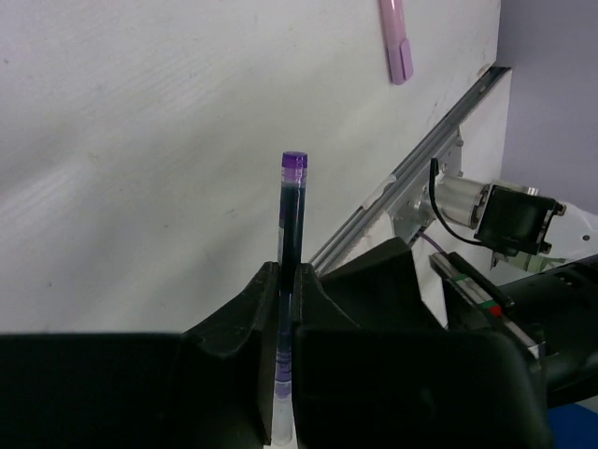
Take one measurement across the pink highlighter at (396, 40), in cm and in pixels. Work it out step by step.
Actual size ≈ 2.4 cm
Edge pixels: (384, 43), (407, 39)
Size in the image = sqrt((407 - 384)^2 + (43 - 39)^2) = 23 px
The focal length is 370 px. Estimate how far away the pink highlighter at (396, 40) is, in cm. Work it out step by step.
Distance = focal length * actual size / size in the image = 370 * 2.4 / 23 = 38.6 cm
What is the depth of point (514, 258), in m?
0.458
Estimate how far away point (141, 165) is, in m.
0.227
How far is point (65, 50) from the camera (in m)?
0.180
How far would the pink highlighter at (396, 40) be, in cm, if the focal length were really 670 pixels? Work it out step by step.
Distance = focal length * actual size / size in the image = 670 * 2.4 / 23 = 69.9 cm
